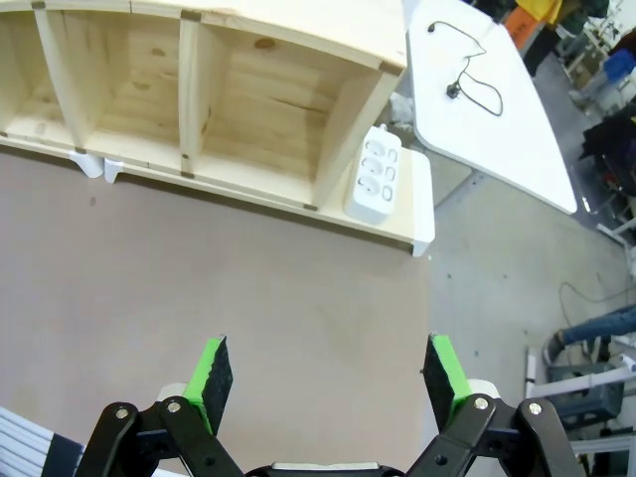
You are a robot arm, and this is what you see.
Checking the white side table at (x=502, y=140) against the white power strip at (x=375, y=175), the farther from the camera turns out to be the white side table.
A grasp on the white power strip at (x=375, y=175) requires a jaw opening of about 72 millimetres.
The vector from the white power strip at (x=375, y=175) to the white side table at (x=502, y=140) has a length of 596 millimetres.
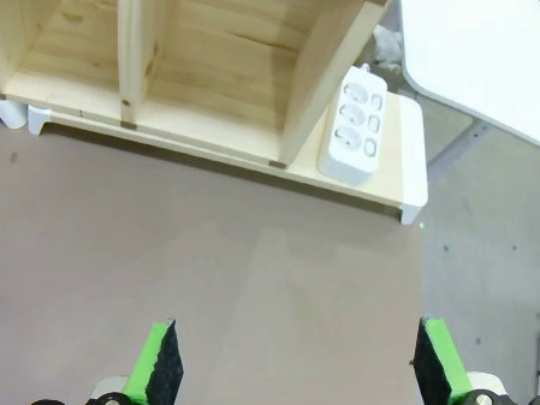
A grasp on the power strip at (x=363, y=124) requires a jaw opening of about 69 millimetres.
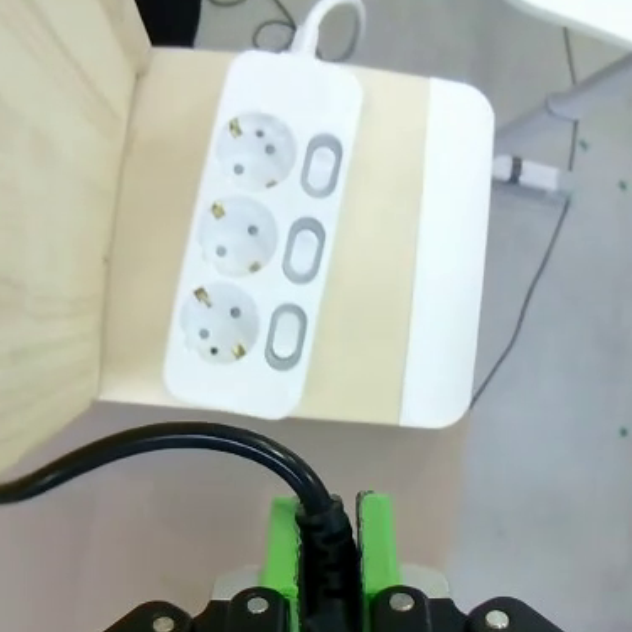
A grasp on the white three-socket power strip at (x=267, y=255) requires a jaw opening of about 69 millimetres.
